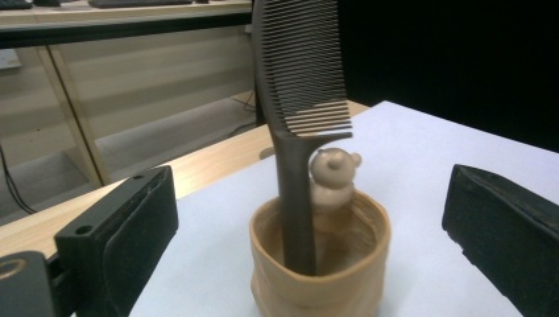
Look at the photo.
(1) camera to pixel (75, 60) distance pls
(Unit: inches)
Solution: 41.1 in
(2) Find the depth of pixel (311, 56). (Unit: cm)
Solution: 15.5 cm
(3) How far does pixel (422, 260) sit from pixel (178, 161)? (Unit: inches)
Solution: 11.6 in
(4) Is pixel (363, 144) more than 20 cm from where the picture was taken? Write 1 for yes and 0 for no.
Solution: 1
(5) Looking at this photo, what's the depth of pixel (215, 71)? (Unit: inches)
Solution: 58.3 in
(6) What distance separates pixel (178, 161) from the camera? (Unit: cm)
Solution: 37.2 cm
